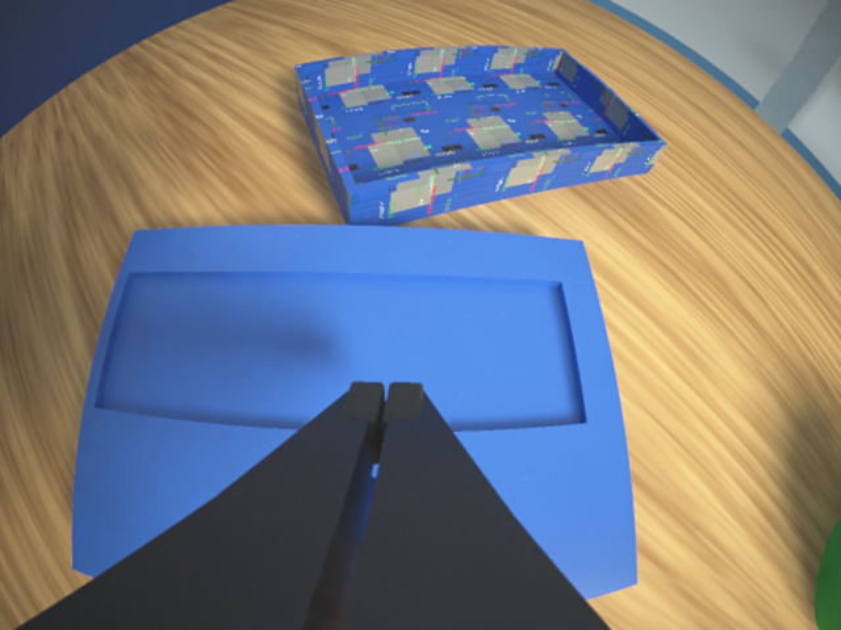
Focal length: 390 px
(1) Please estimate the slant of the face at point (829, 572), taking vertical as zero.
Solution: Approximately 8 degrees.
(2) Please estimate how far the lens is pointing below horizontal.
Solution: Approximately 63 degrees.
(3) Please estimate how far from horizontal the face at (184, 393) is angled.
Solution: Approximately 0 degrees.
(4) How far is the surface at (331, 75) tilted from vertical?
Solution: Approximately 0 degrees.
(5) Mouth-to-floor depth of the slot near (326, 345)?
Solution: Approximately 0.4 cm.
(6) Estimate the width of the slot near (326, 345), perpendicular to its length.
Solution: Approximately 5.3 cm.
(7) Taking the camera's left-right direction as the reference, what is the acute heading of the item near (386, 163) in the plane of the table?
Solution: Approximately 23 degrees.
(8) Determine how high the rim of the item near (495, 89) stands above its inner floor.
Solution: Approximately 2.2 cm.
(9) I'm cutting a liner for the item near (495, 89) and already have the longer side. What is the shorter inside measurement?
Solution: Approximately 10.4 cm.
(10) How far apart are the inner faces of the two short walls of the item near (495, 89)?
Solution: Approximately 18.5 cm.
